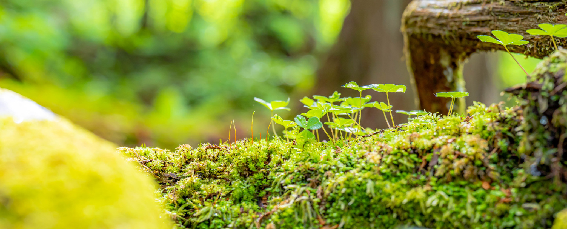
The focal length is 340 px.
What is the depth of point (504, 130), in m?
0.130
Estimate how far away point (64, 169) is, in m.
0.104
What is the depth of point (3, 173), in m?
0.099
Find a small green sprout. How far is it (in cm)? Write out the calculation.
Position in the image: (506, 42)
Edge pixels: (478, 35), (529, 74)
Size in pixels = sqrt((529 - 478)^2 + (74 - 35)^2) = 64 px
True size: about 2.9 cm
Depth = focal length * true size / size in pixels = 340 * 2.9 / 64 = 15.4 cm
